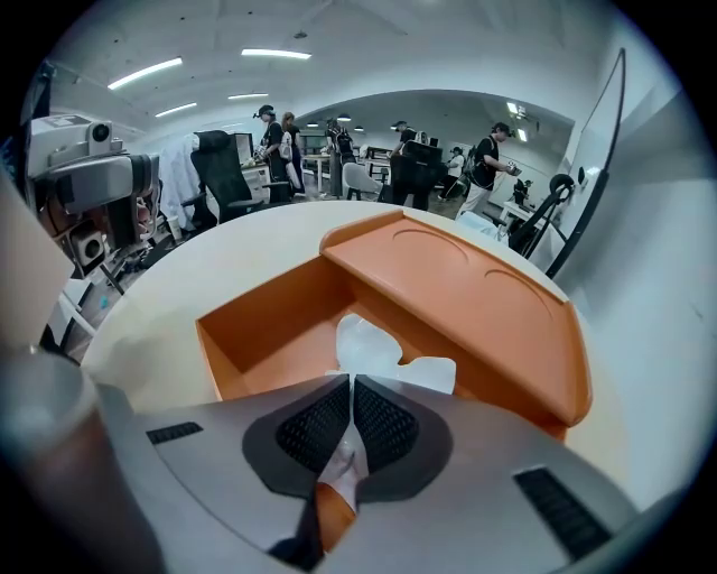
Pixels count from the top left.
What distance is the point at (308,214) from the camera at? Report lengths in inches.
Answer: Estimated at 16.3 inches.
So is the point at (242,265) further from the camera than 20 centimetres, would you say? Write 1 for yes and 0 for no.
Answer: 1
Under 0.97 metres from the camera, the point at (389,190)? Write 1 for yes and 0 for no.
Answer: 0
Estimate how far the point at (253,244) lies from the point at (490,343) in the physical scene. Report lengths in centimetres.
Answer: Approximately 38.3 centimetres.
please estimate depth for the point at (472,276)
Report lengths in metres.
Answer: I'd say 0.146 metres.
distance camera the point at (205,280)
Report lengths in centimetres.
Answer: 22.4 centimetres.
